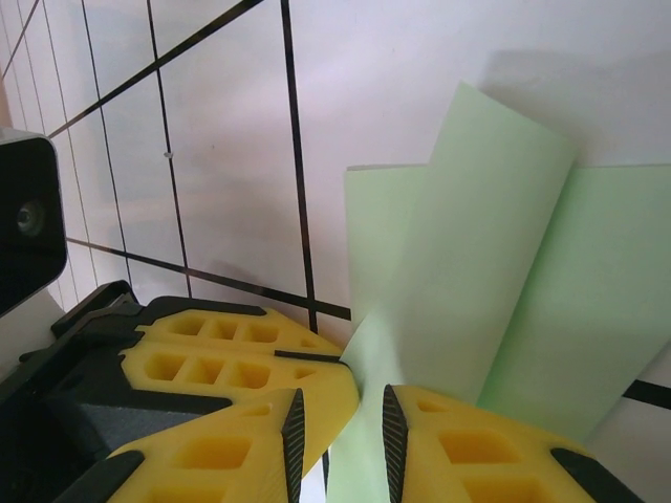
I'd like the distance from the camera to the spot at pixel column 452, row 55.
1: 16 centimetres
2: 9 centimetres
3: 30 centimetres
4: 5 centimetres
2
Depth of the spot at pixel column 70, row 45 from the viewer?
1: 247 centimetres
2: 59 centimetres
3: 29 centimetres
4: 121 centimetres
3
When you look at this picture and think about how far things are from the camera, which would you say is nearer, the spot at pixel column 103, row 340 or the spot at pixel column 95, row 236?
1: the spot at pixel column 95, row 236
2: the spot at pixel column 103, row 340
2
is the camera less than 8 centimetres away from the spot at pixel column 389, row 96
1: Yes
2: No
2
